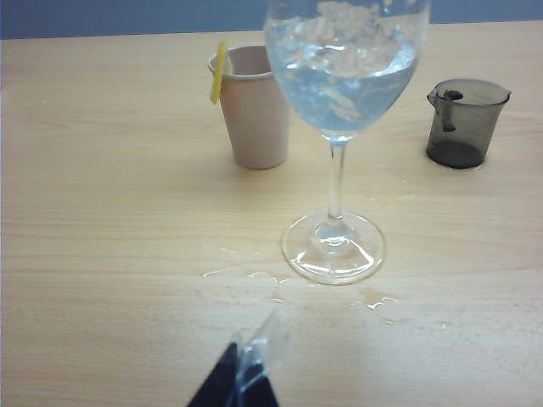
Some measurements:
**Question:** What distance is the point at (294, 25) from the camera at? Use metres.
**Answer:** 0.168 m

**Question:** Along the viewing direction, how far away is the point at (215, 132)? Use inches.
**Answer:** 16.6 in

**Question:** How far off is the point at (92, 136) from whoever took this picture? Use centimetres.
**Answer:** 42.9 cm

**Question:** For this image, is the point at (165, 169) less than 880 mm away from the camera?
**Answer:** yes

